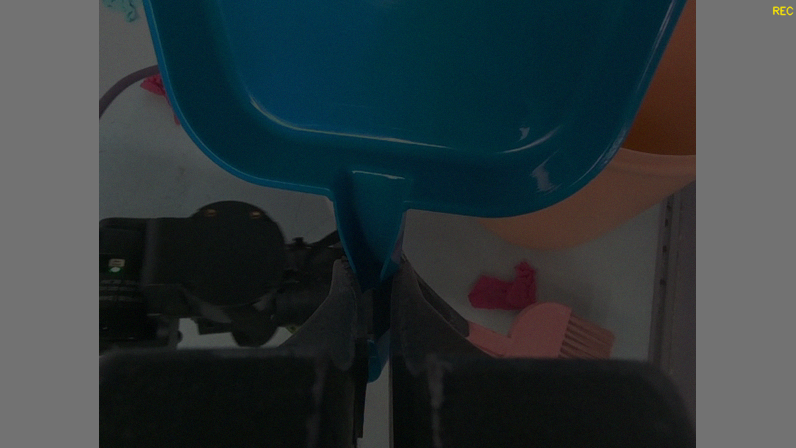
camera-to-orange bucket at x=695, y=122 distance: 35.9 cm
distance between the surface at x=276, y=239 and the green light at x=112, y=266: 11.0 cm
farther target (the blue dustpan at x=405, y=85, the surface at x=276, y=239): The surface at x=276, y=239
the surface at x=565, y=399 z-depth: 3.2 cm
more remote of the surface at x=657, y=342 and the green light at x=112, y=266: The surface at x=657, y=342
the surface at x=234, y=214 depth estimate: 20.9 cm
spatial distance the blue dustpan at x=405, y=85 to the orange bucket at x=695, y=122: 35.9 cm
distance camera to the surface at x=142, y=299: 23.7 cm
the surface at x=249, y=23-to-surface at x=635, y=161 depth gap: 14.8 cm
